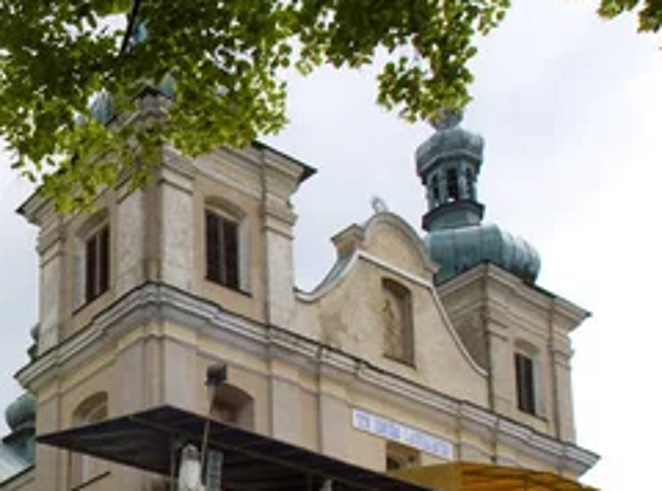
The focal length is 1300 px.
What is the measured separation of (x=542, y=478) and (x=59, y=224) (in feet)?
37.2

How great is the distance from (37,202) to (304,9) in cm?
1949

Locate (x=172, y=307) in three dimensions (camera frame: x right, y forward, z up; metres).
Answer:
(-3.00, 24.43, -1.17)

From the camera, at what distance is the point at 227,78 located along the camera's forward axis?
406 inches

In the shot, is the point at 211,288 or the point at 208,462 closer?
the point at 208,462

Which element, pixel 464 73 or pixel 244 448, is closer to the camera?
pixel 464 73

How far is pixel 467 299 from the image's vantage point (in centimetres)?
3355

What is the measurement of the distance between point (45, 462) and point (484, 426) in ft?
34.4

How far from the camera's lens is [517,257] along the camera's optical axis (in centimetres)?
3546

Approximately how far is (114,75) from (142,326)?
1514cm

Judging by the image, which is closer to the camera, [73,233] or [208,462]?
[208,462]

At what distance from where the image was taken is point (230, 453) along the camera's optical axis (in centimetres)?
2247

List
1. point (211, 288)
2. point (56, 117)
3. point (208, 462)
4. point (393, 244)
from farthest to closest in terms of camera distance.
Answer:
point (393, 244) → point (211, 288) → point (208, 462) → point (56, 117)

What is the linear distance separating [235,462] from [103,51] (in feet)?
47.0

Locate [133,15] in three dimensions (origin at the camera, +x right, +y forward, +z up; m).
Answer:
(-1.29, 8.45, 1.50)

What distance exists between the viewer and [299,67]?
1093 cm

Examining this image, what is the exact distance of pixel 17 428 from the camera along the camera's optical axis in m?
43.6

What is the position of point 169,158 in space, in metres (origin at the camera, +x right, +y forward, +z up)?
(-3.23, 25.89, 1.74)

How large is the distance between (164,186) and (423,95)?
15.1 metres

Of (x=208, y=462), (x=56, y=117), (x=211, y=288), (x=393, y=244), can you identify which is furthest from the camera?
(x=393, y=244)

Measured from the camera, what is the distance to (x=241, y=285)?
2675 centimetres

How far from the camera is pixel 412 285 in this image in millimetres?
30852

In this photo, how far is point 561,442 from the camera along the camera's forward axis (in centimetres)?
3317
